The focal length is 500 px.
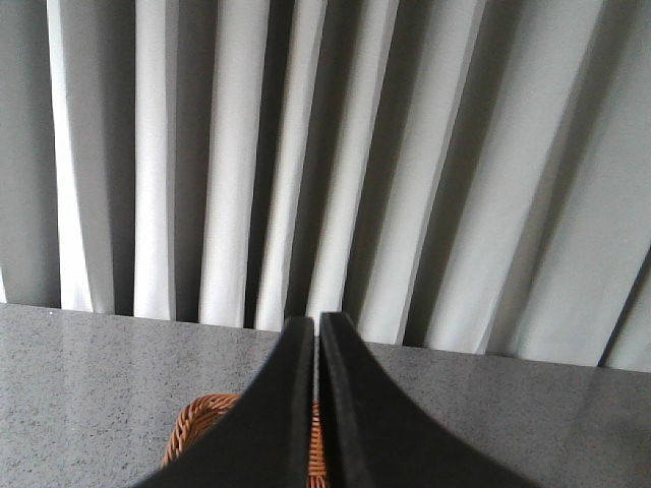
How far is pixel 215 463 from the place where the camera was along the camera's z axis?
0.06 metres

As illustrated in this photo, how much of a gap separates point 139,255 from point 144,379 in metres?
0.16

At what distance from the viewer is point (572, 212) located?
67.1 centimetres

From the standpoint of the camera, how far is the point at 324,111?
62.0cm

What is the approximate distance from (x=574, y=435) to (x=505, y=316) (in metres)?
0.18

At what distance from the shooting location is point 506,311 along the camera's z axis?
2.427 feet

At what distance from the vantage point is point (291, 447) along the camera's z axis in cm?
6.5

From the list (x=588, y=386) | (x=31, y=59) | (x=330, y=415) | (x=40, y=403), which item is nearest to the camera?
(x=330, y=415)

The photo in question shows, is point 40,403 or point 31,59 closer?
point 40,403

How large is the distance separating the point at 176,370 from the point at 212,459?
58.6 cm

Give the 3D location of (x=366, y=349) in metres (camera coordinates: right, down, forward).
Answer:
(0.008, 0.024, 0.094)

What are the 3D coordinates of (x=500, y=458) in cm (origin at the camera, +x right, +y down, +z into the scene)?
(19.4, 26.3, 55.9)

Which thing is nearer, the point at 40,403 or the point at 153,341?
the point at 40,403

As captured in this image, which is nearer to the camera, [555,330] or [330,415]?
[330,415]

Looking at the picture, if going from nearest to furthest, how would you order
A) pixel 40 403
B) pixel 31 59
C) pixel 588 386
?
1. pixel 40 403
2. pixel 31 59
3. pixel 588 386

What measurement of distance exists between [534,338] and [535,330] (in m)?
0.01

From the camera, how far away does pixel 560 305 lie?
0.71m

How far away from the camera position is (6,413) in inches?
20.01

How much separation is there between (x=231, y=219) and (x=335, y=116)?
0.19 metres

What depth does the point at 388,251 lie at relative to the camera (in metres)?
0.67

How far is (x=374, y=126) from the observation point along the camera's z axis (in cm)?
61.8

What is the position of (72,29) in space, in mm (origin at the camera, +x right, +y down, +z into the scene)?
(-274, -207, 544)

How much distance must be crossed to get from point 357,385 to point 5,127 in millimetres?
659
